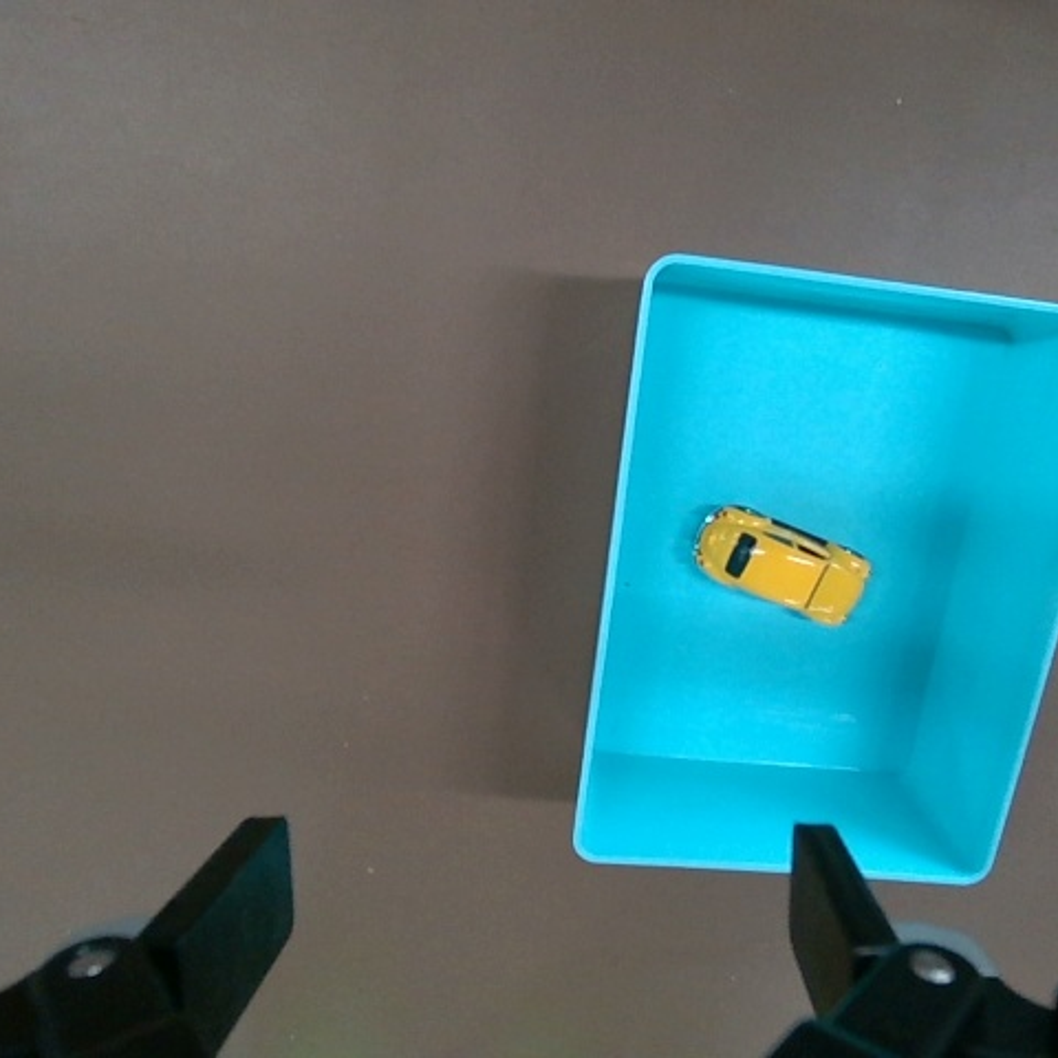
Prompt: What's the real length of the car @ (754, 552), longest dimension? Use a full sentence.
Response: The true length of the car @ (754, 552), not its pixel size, is 10.5 centimetres.

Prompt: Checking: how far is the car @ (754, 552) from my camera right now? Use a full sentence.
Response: Seen from the camera, the car @ (754, 552) lies at a depth of 49.3 centimetres.

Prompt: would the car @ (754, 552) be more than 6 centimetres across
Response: no

